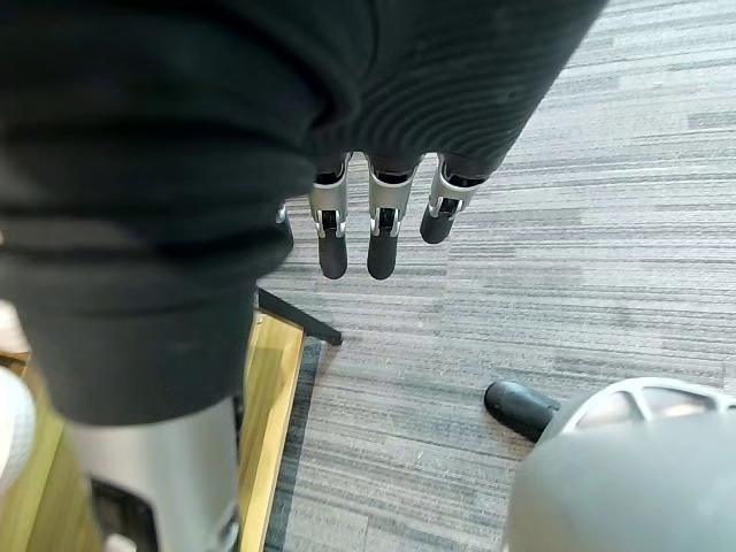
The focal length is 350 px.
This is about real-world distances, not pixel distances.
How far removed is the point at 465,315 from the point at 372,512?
0.35 metres

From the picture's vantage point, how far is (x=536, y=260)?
0.58m

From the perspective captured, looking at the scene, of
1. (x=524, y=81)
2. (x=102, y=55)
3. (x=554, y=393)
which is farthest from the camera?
(x=554, y=393)

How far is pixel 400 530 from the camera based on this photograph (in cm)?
53.5

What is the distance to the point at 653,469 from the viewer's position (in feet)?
0.39

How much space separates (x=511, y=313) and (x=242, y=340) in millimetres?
582

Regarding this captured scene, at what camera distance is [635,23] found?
25.72 inches

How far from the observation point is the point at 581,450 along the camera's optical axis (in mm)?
136

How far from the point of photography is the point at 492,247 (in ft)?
2.03

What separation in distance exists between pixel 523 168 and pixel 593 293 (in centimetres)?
25.9

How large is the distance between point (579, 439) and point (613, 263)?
516 millimetres

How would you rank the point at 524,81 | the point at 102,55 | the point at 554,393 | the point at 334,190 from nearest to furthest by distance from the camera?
the point at 102,55, the point at 524,81, the point at 334,190, the point at 554,393

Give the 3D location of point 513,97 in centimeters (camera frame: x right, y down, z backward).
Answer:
(2.9, -3.6, -6.5)

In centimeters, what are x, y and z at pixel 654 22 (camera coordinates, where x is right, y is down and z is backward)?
(56.0, -50.3, -64.1)

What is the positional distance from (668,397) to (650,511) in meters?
0.09

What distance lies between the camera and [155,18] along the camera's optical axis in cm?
3.6

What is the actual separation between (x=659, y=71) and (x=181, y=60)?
0.87 meters

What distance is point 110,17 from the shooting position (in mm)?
35

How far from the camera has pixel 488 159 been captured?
0.09 m

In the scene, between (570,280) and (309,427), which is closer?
(570,280)

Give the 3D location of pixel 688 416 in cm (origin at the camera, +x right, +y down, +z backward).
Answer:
(13.8, 5.3, -14.4)

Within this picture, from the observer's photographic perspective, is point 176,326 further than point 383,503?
No

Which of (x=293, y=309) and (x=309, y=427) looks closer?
(x=293, y=309)
